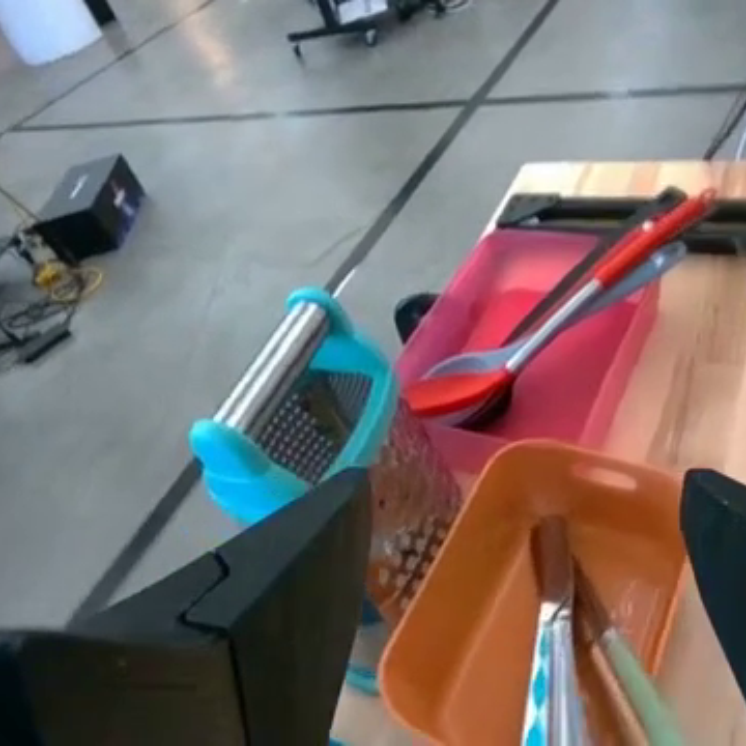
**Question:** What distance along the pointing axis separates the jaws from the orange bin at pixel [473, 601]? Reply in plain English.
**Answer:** The remaining forward travel before the fingers are even with the orange bin at pixel [473, 601] is 28.0 cm.

